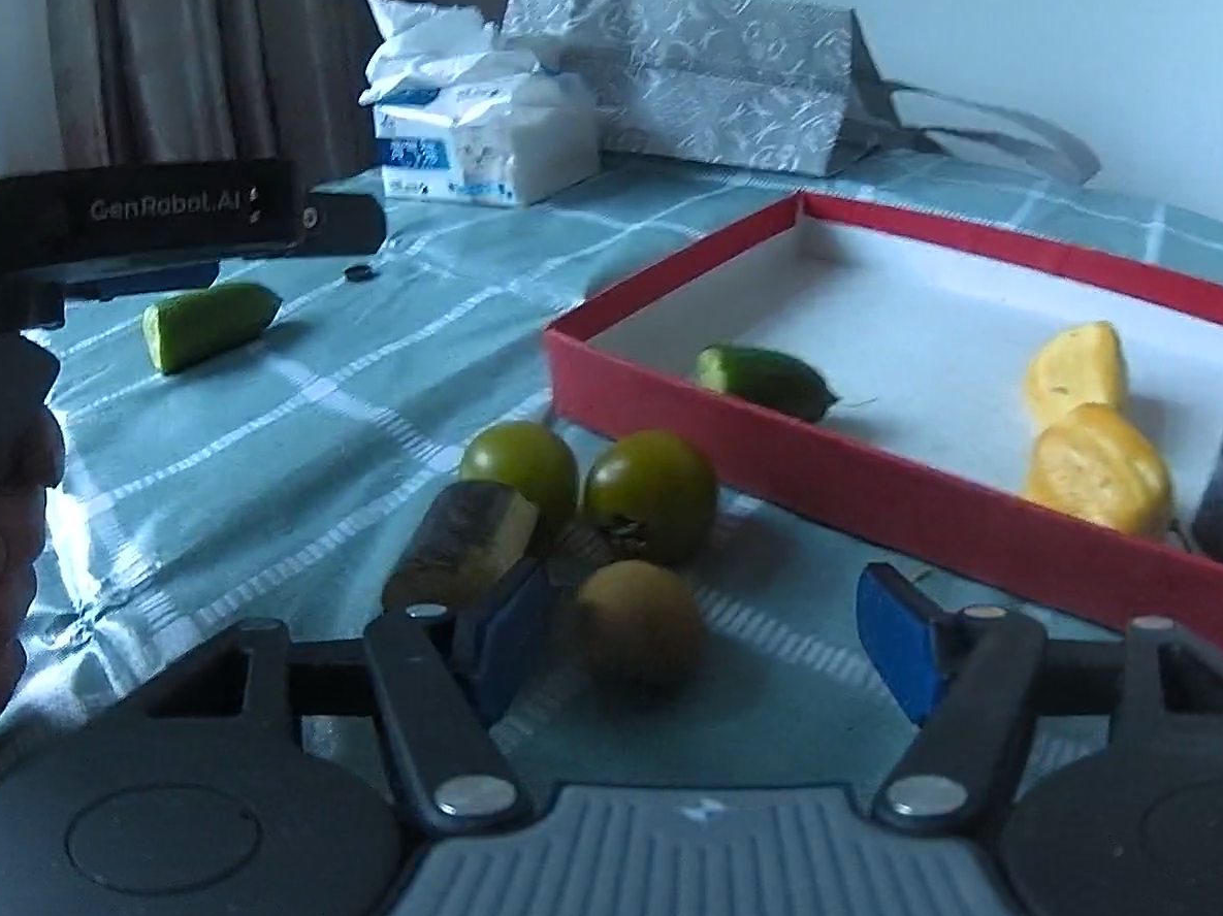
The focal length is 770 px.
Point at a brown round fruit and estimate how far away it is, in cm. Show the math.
Pixel: (639, 621)
Edges: (578, 609), (705, 642)
Size in pixels = √((705 − 578)² + (642 − 609)²) = 131 px
Actual size ≈ 2.9 cm
Distance from the camera = focal length × actual size / size in pixels = 770 × 2.9 / 131 = 17.0 cm
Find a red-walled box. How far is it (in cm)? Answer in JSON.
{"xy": [800, 470], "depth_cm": 20.3}
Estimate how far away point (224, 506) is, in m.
0.216
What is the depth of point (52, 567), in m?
0.183
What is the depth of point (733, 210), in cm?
44.1
